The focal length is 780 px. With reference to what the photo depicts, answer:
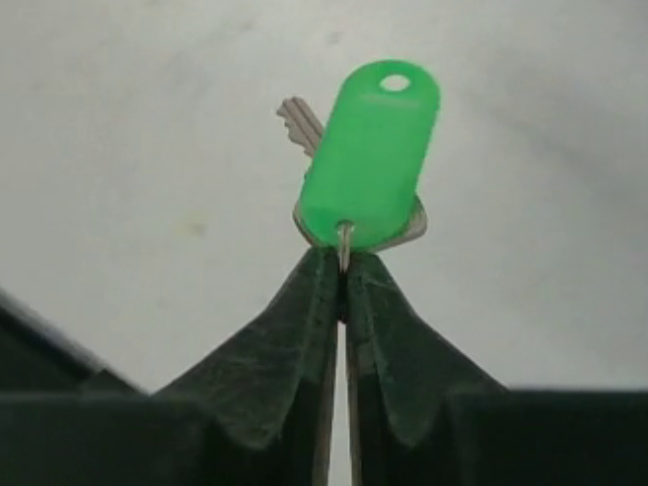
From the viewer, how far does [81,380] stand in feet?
1.436

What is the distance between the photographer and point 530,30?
28.2 cm

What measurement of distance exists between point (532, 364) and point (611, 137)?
0.108m

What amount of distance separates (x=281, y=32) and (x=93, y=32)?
0.090 metres

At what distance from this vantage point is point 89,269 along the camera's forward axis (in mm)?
401

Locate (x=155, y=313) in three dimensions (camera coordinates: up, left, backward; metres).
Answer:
(-0.034, 0.084, -0.399)

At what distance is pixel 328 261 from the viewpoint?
137 mm

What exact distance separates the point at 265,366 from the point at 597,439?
2.36 inches

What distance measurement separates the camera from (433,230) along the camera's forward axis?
33.0 cm

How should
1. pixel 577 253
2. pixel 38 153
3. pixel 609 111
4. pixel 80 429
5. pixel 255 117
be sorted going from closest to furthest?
pixel 80 429 < pixel 609 111 < pixel 577 253 < pixel 255 117 < pixel 38 153

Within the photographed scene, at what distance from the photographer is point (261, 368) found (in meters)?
0.090

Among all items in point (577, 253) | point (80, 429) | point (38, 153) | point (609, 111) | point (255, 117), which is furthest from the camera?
point (38, 153)

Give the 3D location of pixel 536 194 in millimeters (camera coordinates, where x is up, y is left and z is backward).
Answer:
(20, -85, -309)

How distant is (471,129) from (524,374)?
4.49 inches

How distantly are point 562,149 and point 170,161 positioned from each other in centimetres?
17.3

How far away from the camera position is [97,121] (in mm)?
361

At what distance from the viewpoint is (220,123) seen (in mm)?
341

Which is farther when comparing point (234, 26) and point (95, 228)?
point (95, 228)

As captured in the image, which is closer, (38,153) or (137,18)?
(137,18)

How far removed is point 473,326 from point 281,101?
128 mm

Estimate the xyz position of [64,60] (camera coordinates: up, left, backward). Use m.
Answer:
(0.084, 0.118, -0.353)

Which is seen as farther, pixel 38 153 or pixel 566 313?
pixel 38 153

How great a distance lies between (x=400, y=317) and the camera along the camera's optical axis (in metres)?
0.107
